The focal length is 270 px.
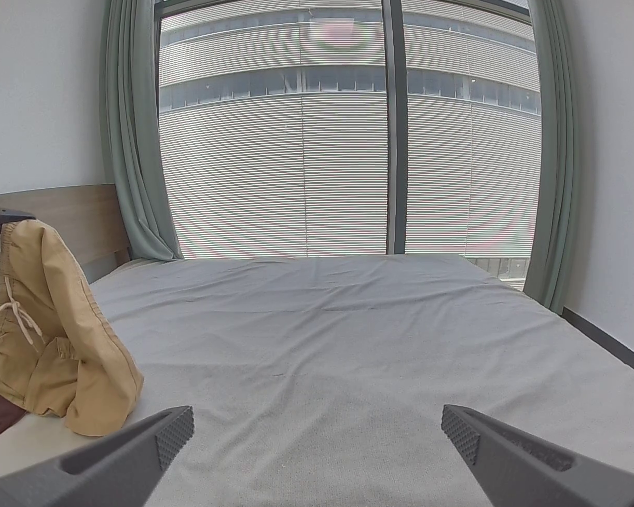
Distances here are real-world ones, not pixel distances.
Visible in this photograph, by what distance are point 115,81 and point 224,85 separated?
0.641 m

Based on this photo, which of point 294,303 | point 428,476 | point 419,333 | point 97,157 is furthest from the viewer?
point 97,157

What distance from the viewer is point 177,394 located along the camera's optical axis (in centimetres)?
44.7

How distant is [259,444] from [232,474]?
64mm

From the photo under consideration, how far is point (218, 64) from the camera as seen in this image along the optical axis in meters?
1.346

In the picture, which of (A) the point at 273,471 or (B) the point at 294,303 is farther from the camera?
(B) the point at 294,303

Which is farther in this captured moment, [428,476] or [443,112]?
[443,112]

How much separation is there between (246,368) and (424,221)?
1.270 meters

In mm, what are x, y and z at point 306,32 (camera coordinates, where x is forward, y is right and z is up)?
(1327, -61, 1286)

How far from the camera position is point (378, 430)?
362 millimetres

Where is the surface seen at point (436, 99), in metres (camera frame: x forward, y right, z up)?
(1.313, 0.656, 0.859)

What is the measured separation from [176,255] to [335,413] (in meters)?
1.419

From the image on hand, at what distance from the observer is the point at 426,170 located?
139.9 cm

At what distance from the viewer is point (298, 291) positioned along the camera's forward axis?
96.2 centimetres

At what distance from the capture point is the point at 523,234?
1.440m

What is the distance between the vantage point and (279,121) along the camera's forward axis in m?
1.437

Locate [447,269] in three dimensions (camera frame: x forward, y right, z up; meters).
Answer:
(1.176, 0.606, -0.066)

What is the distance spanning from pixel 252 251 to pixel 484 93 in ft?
5.452

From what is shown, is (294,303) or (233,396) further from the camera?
(294,303)

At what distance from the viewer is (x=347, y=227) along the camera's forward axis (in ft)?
5.196

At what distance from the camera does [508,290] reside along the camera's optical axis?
0.898 metres

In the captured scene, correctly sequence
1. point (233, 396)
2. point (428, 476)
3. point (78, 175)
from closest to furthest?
point (428, 476) → point (233, 396) → point (78, 175)

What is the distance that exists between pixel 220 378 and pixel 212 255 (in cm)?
118.3
